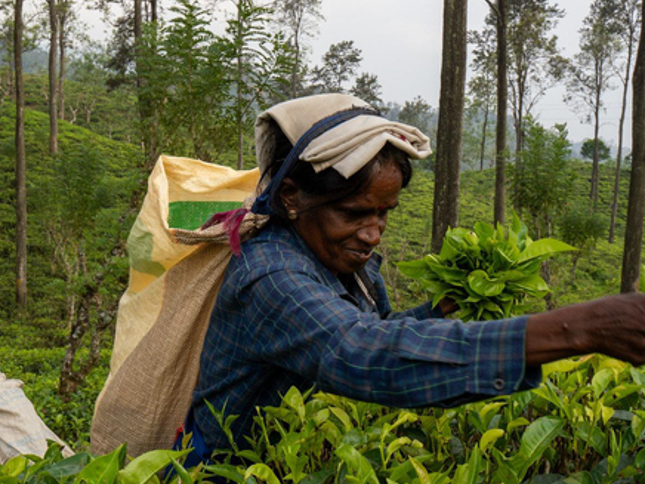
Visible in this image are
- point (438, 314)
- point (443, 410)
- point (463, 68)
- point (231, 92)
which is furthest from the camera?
point (231, 92)

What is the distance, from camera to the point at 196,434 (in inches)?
62.4

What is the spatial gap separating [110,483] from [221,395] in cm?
63

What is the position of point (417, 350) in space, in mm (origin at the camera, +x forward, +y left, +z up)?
(992, -140, -160)

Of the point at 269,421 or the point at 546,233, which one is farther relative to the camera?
the point at 546,233

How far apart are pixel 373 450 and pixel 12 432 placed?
3375mm

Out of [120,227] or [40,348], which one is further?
[40,348]

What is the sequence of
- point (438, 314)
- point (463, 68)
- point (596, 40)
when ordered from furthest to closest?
point (596, 40), point (463, 68), point (438, 314)

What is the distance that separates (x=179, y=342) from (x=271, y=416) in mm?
464

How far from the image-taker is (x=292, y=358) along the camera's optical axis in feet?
3.92

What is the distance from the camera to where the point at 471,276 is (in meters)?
1.38

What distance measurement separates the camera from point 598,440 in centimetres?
108

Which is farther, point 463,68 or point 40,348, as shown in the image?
point 40,348

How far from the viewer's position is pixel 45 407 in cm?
666

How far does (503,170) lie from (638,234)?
15.1 ft

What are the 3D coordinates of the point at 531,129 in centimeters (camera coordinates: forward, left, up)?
(1164, -359, 193)

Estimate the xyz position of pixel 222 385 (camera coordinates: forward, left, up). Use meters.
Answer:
(1.46, 0.22, -0.31)

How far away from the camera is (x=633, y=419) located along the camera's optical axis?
1.04 m

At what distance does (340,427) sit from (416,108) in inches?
1666

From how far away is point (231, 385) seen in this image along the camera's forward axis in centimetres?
146

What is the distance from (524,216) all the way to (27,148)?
1750 centimetres

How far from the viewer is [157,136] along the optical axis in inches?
282

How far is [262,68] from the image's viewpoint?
731 cm
